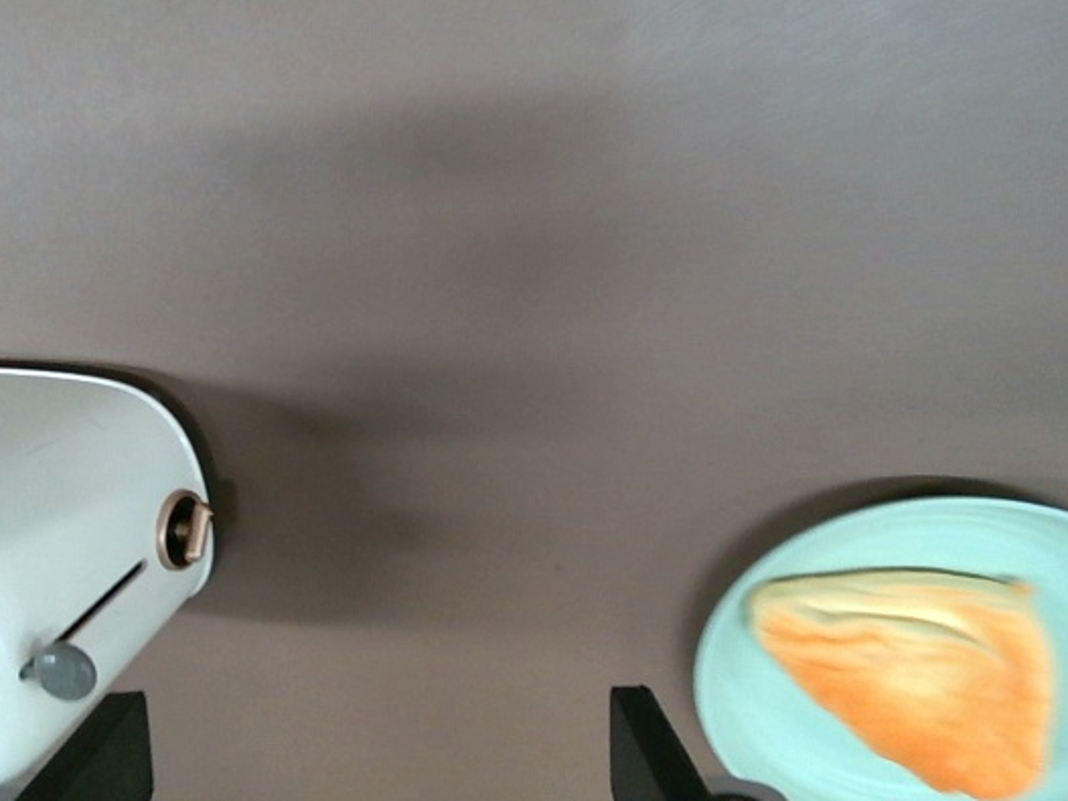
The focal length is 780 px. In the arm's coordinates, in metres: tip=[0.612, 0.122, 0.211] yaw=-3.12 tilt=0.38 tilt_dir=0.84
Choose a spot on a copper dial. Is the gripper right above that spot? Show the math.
Copper dial: pixel (185, 528)
Going straight down, the gripper lands at: (543, 349)
Gap right in the image ~ -0.162 m
Gap up in the image ~ -0.086 m
Image right, in the arm's axes = (cos(yaw), sin(yaw)) = (cos(-3.12), sin(-3.12)) = (-1.000, -0.022)
Image up, in the arm's axes = (-sin(yaw), cos(yaw)) = (0.022, -1.000)
Move = gap right * image right + gap up * image up = -0.162 * (-1.000, -0.022) + (-0.086) * (0.022, -1.000) = (0.160, 0.090) m
Target = tip + move = (0.612, 0.122) + (0.160, 0.090) = (0.772, 0.212) m
Length of the move = sqrt(0.160**2 + 0.090**2) = 0.184 m
Lined up (within 0.02 m)? 0.184 >= 0.02, so no
